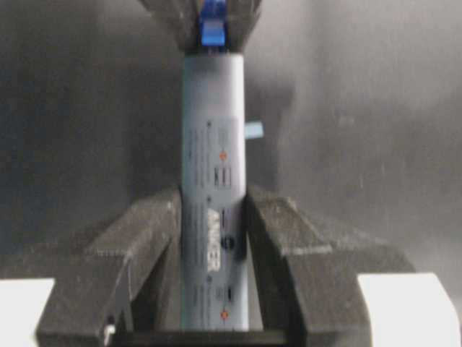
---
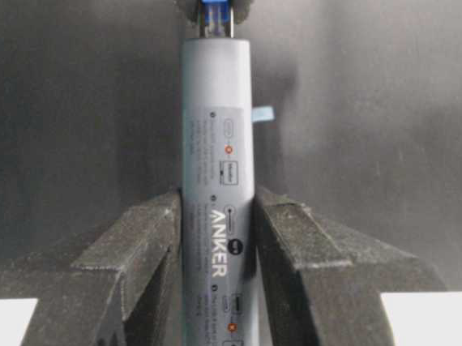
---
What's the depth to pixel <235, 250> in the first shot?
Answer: Roughly 0.15 m
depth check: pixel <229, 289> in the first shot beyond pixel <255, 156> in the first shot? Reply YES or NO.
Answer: NO
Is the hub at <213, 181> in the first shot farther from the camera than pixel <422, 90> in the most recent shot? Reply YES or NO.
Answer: NO
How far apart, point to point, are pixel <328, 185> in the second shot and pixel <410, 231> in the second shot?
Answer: Roughly 0.04 m
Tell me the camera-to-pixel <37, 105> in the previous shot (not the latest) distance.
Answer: Roughly 0.21 m
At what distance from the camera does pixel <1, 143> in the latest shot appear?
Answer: Roughly 0.22 m
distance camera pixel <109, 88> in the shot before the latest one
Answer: Roughly 0.21 m
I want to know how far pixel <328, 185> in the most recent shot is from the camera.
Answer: Roughly 0.22 m
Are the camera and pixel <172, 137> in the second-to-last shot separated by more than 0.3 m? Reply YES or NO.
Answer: NO
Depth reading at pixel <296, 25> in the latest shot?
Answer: Roughly 0.23 m
